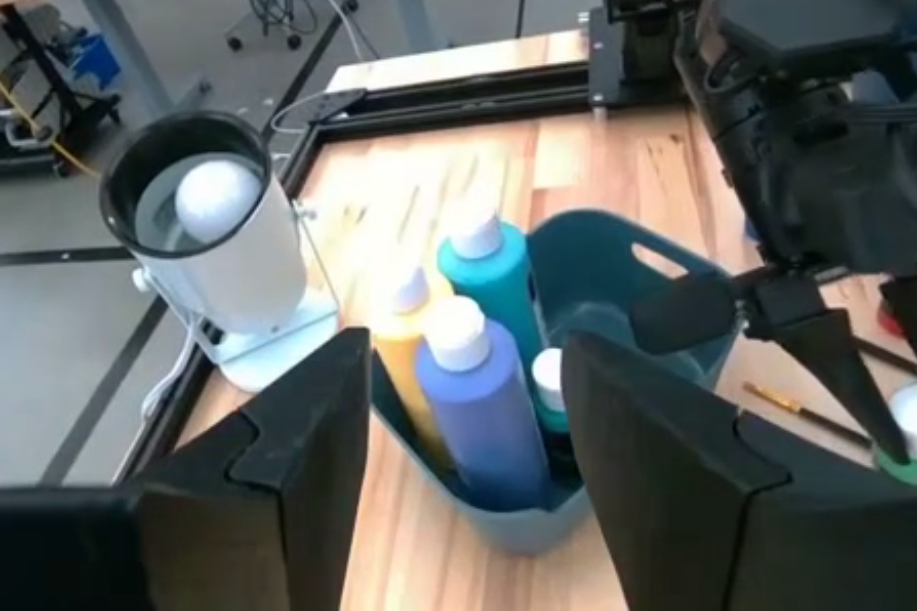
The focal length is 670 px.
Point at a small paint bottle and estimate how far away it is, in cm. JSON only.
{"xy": [470, 365], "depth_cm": 28.9}
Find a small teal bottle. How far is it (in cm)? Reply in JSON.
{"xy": [483, 263], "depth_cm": 32.7}
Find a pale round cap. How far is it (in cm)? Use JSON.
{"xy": [542, 372], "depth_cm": 34.3}
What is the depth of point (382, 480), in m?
0.43
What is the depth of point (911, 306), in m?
0.28
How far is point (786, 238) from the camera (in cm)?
27.7
